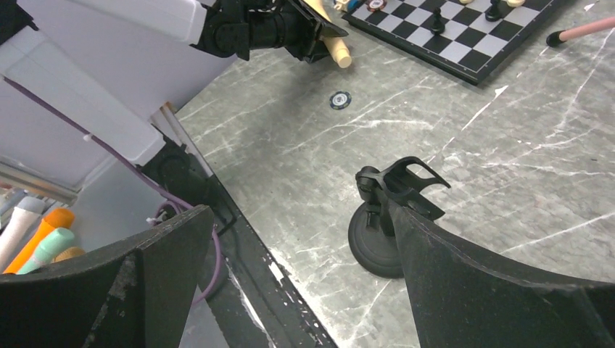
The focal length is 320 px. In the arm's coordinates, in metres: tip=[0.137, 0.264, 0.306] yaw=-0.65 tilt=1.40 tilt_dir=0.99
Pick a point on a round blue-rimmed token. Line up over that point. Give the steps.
Round blue-rimmed token: at (340, 99)
Spot straight below the gripper: (396, 298)
Offset right in the picture ≈ -0.056 m
Offset up in the picture ≈ 0.337 m
Picture right, in the arm's axes = (cos(yaw), sin(yaw)) = (cos(-0.65), sin(-0.65)) = (0.796, -0.605)
Picture up, in the arm's axes = (-sin(yaw), cos(yaw)) = (0.605, 0.796)
Move = offset right * picture right + offset up * picture up = -0.056 * (0.796, -0.605) + 0.337 * (0.605, 0.796) = (0.159, 0.302) m
Goal = tip + move = (0.137, 0.264) + (0.159, 0.302) = (0.296, 0.566) m
Distance to move = sqrt(0.159^2 + 0.302^2) = 0.341 m
Lined up before moving (within 0.02 m)? 0.341 >= 0.02, so no
